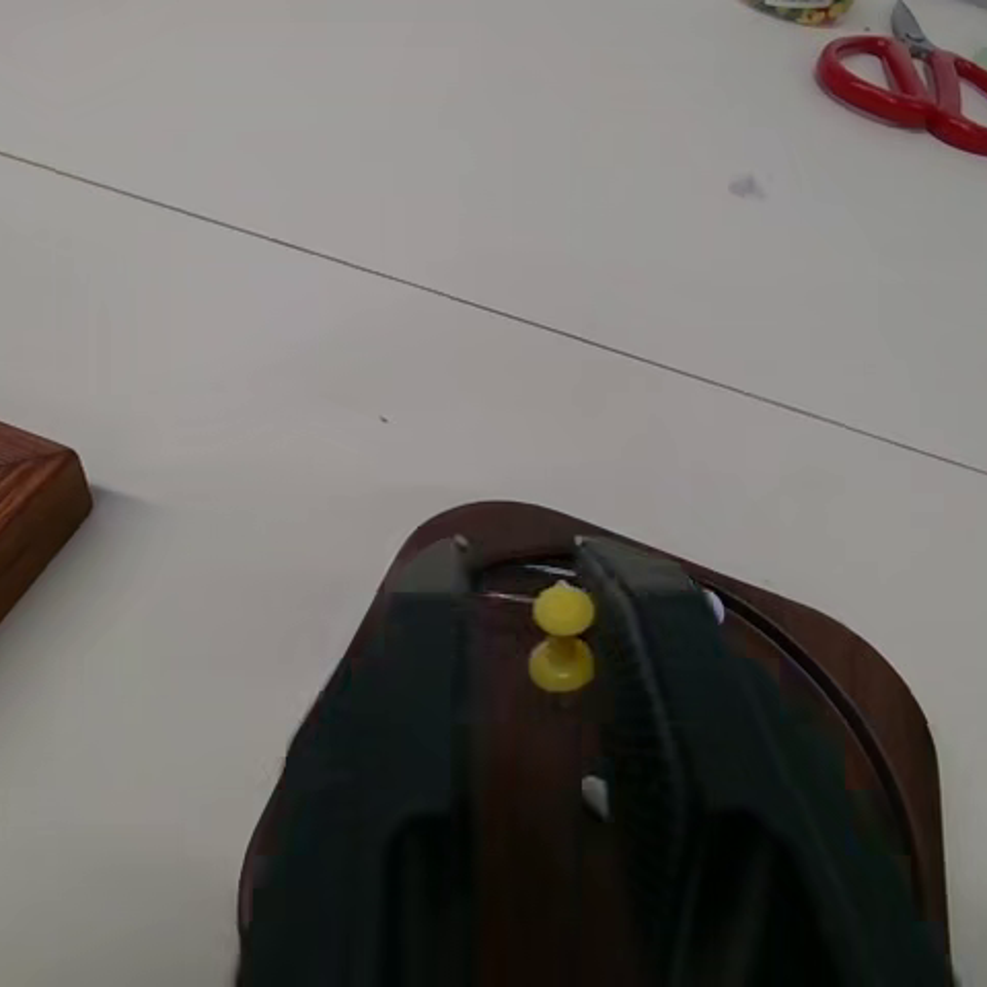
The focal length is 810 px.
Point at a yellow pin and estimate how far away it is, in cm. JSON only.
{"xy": [562, 632], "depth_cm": 9.5}
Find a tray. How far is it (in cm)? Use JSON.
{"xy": [860, 710], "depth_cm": 13.5}
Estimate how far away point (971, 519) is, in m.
0.185
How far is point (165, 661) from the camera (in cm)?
13.3
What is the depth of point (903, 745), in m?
0.134
